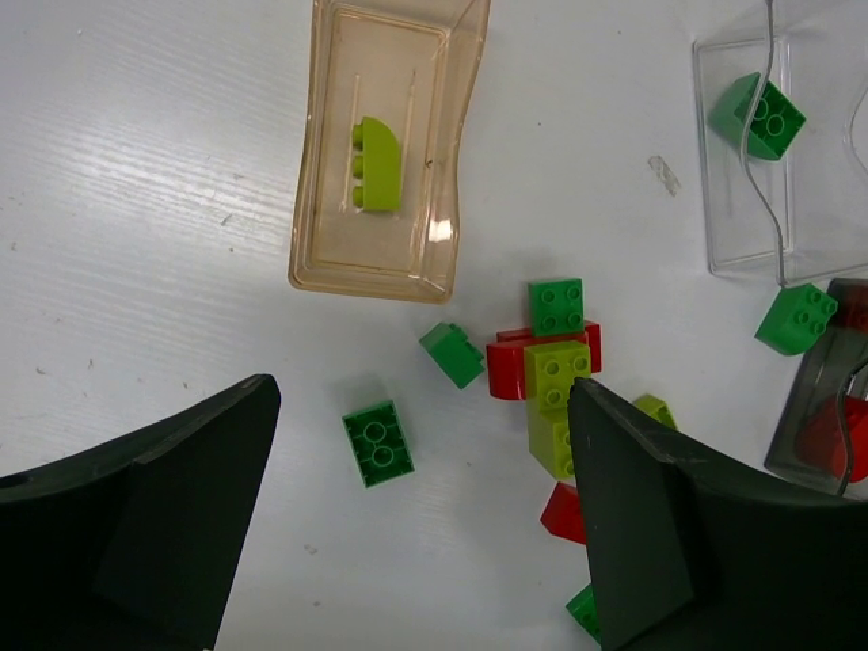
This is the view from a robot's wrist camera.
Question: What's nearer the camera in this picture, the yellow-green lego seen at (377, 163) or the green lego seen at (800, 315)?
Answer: The yellow-green lego

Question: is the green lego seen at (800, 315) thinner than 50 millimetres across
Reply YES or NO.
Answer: YES

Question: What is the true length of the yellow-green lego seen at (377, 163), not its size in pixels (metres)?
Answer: 0.046 metres

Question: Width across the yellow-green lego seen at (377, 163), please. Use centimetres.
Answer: 2.6 centimetres

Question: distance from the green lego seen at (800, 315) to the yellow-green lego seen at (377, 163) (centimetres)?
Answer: 30.6 centimetres

